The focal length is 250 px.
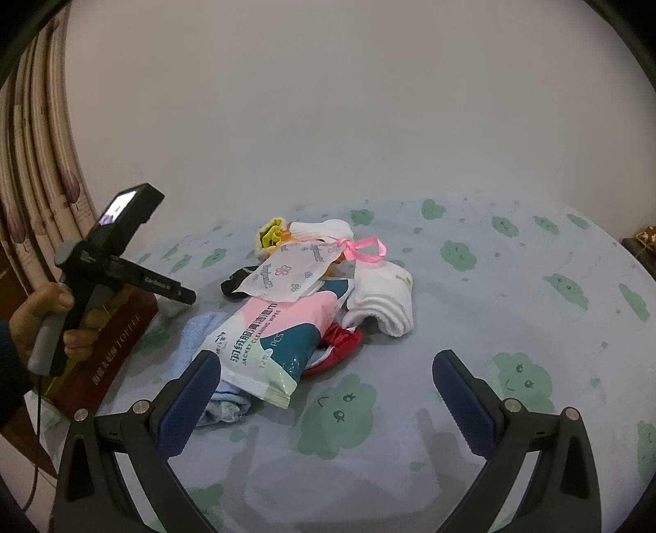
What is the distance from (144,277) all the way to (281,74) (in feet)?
1.455

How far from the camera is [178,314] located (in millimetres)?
292

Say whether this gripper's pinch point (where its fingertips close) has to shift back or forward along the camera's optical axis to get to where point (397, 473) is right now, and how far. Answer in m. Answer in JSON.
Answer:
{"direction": "back", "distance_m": 0.026}

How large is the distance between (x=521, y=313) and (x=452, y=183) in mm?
342

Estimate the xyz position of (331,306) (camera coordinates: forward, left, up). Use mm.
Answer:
(188, -4, -21)

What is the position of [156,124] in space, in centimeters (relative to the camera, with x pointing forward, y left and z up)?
(45.7, 44.2, 39.9)

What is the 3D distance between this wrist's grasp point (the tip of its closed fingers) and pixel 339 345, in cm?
4.3

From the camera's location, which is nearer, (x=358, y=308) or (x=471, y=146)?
(x=358, y=308)

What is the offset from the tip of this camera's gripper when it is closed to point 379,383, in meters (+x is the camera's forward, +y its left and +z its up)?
(0.029, -0.034, -0.035)

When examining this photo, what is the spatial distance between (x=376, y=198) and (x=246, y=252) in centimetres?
27.5

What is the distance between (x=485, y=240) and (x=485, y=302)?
12.7cm

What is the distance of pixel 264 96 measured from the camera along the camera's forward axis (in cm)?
40.1

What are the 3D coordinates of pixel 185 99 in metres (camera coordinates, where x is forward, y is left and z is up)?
(0.413, 0.329, 0.418)

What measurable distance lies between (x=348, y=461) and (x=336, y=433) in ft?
0.068

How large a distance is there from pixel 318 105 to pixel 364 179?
0.174m

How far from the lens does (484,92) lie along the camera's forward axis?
29.8cm

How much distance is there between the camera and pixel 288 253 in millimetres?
232

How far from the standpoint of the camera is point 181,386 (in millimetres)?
75

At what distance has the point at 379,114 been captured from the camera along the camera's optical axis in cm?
38.6

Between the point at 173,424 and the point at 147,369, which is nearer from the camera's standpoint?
the point at 173,424

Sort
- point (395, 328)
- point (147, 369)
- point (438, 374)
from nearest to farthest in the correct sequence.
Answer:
1. point (438, 374)
2. point (395, 328)
3. point (147, 369)

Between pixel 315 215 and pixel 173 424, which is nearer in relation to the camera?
pixel 173 424

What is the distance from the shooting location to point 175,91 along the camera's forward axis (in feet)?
1.313

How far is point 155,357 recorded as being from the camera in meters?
0.229

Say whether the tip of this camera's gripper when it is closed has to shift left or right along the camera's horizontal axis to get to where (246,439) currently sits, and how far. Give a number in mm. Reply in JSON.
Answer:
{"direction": "left", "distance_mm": 54}

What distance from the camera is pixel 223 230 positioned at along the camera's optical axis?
1.828ft

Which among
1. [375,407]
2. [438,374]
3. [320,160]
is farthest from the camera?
[320,160]
